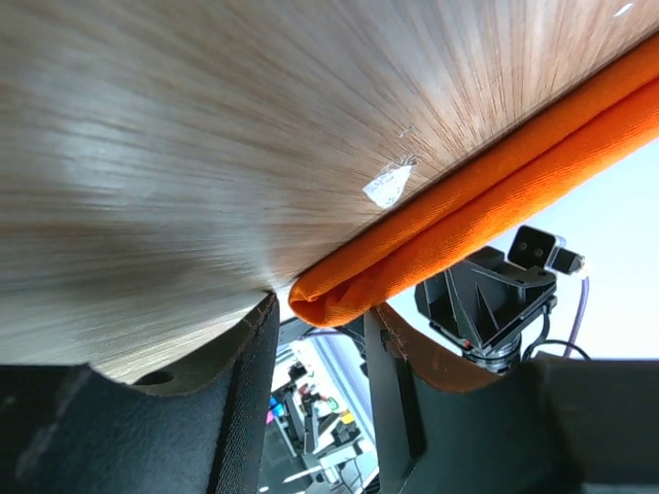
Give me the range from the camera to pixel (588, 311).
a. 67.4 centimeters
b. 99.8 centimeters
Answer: a
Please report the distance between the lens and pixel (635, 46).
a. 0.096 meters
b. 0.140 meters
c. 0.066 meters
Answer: a
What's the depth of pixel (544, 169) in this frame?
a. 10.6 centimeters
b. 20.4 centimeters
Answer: a
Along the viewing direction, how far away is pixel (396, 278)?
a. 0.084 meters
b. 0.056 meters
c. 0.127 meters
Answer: c
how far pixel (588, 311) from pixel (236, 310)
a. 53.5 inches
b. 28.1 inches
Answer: b
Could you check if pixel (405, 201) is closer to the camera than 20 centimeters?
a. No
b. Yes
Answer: b
